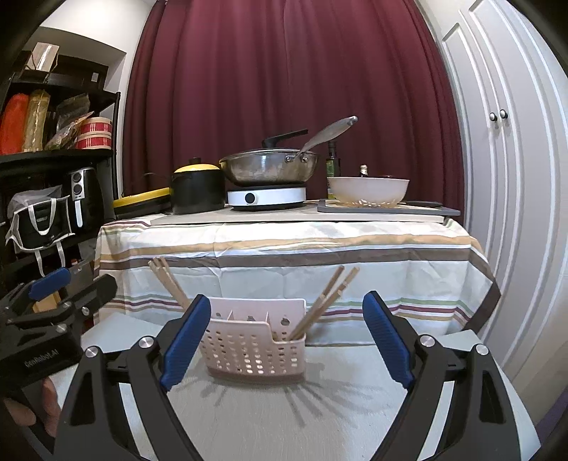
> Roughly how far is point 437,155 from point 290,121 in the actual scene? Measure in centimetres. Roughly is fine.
66
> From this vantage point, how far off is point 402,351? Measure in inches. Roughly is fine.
3
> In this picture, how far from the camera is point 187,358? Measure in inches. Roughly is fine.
3
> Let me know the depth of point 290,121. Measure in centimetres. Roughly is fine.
88
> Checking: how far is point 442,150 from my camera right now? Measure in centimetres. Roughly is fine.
67
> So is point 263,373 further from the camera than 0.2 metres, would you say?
yes
